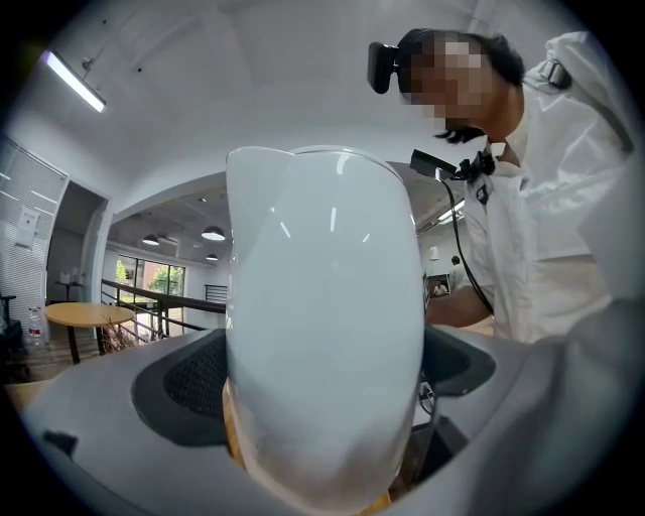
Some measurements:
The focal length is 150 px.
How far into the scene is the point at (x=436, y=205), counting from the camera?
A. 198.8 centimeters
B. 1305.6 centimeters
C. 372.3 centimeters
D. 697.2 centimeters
C.
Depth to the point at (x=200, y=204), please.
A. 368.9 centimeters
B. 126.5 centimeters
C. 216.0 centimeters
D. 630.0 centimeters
A.
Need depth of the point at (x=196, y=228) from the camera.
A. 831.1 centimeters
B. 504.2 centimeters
B.
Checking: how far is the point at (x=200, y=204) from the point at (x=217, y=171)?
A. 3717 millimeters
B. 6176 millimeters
A.
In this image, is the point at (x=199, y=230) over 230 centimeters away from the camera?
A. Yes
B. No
A.
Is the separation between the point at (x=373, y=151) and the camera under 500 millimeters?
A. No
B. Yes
A.
